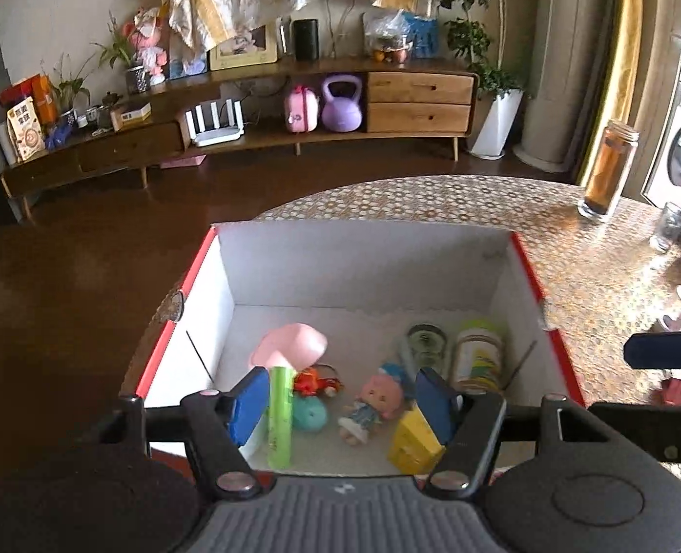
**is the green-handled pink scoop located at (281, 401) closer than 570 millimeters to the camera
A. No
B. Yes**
B.

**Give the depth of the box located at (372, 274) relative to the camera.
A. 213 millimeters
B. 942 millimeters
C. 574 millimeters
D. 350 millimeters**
D.

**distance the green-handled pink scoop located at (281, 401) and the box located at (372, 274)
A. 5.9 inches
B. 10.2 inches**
A.

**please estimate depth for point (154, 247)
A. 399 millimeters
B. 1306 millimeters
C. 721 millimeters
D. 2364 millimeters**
B.

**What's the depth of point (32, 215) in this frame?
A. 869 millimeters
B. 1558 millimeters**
B.

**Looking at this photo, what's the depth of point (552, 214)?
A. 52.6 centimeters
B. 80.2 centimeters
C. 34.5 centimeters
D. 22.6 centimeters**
A.

